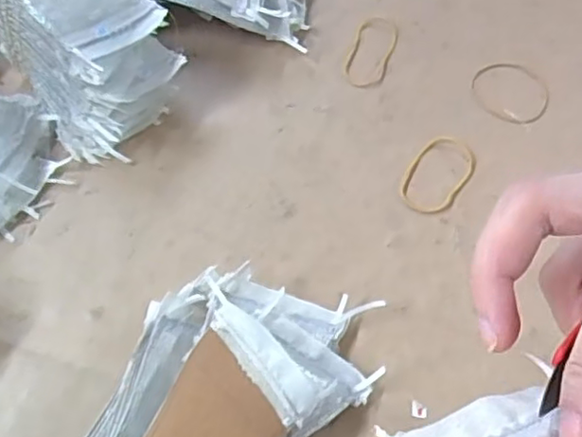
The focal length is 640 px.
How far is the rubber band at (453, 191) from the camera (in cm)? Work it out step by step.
Edge pixels: (462, 141), (412, 211)
Real size ~ 5.2 cm
Size in the image = sqrt((462 - 412)**2 + (211 - 141)**2) = 86 px
Depth = focal length * real size / size in the image = 640 * 5.2 / 86 = 38.7 cm
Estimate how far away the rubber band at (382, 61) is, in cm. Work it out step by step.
Edge pixels: (384, 17), (356, 88)
Real size ~ 5.2 cm
Size in the image = sqrt((384 - 356)**2 + (88 - 17)**2) = 76 px
Depth = focal length * real size / size in the image = 640 * 5.2 / 76 = 43.8 cm
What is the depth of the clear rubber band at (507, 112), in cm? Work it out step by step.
Edge pixels: (471, 93), (549, 93)
Real size ~ 5.0 cm
Size in the image = 549 - 471 = 78 px
Depth = focal length * real size / size in the image = 640 * 5.0 / 78 = 41.0 cm
